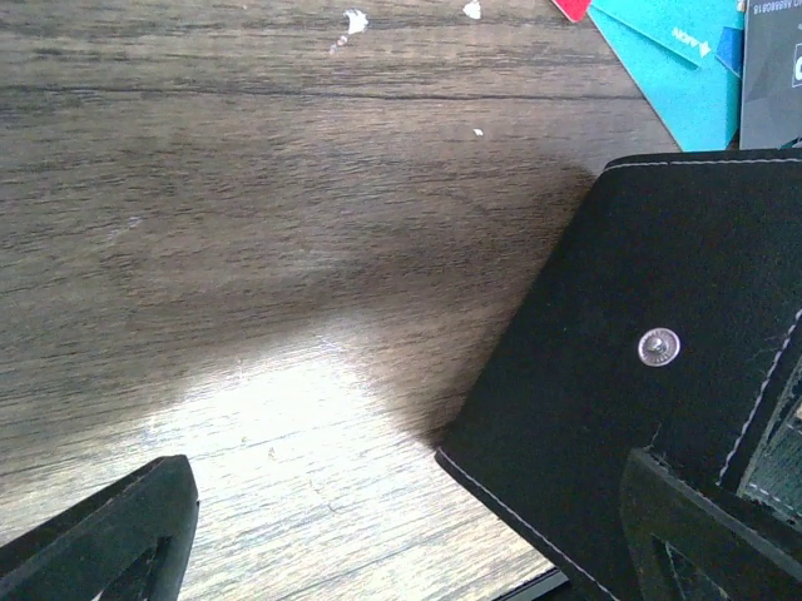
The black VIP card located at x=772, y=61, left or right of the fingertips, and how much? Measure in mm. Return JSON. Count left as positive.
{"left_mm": -134}

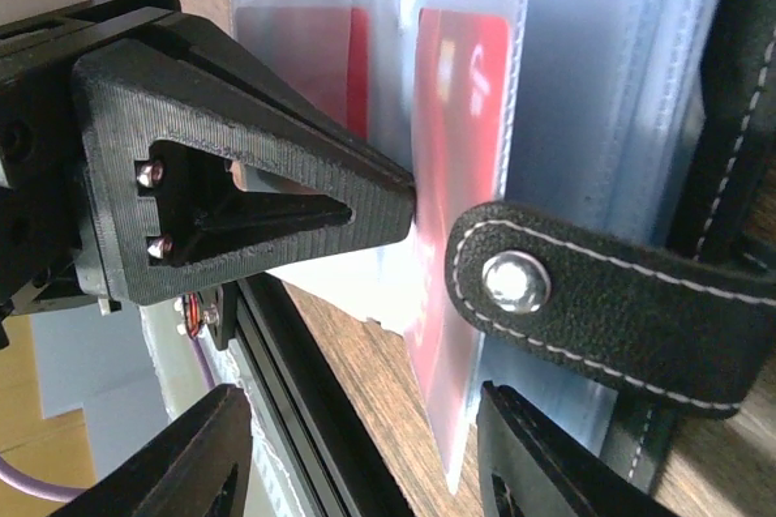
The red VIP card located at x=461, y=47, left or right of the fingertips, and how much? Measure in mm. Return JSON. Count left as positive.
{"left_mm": -16}

